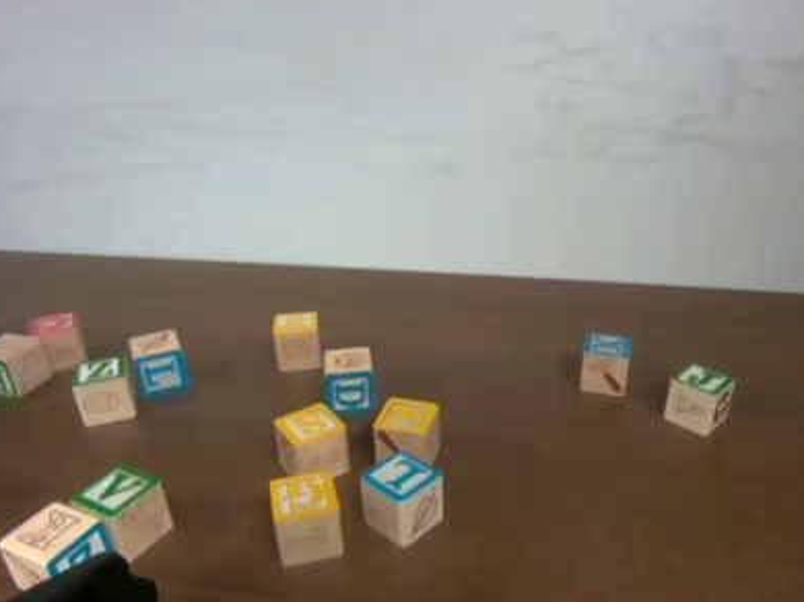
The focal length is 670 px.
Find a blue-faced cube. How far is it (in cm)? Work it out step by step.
Position in the image: (153, 349)
Endpoints: (152, 334), (167, 392)
Size in pixels = √((167 − 152)² + (392 − 334)²) = 60 px
True size ≈ 4.0 cm
Depth = focal length × true size ÷ size in pixels = 670 × 4.0 ÷ 60 = 44.7 cm
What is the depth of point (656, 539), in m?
0.339
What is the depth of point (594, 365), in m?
0.449
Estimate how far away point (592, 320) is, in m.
0.552
